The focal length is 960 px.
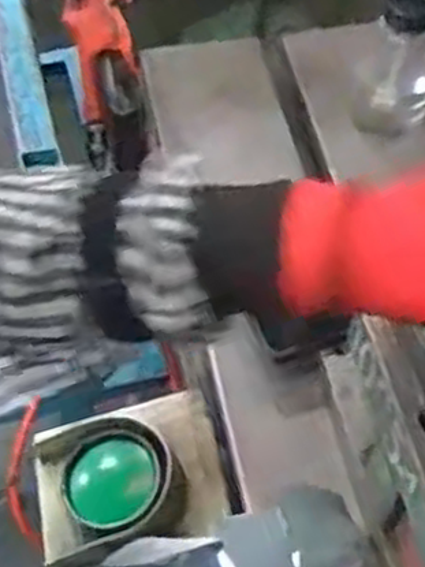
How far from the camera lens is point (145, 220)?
37.5 centimetres

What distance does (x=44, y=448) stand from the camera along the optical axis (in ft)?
2.28

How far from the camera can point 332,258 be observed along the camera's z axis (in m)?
0.37

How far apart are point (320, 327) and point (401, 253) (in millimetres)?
313

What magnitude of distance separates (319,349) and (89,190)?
0.32 metres

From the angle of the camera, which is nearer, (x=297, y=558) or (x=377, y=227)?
(x=377, y=227)

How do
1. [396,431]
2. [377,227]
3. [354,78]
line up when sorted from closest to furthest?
[377,227], [396,431], [354,78]

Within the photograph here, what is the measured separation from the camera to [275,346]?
674 millimetres

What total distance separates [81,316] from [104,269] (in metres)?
0.02

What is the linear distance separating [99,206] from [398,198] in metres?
0.12

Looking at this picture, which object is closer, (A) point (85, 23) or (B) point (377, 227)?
(B) point (377, 227)

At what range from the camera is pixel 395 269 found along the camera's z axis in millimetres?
359

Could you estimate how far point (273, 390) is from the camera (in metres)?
0.69

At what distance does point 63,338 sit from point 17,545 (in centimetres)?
105.7

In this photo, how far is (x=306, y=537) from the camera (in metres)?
0.58

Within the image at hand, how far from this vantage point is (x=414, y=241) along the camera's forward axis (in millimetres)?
357

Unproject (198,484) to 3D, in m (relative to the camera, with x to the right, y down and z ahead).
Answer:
(-0.010, 0.140, 0.666)

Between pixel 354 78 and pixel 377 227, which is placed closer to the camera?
pixel 377 227

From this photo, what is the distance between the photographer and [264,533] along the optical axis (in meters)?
0.57

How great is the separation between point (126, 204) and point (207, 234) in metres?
0.04

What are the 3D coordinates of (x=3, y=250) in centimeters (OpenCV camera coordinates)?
(-8.3, -1.3, 38.0)

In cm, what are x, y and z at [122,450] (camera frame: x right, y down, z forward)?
(-6.8, 12.5, 71.6)

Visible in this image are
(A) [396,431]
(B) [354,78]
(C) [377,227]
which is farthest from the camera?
(B) [354,78]
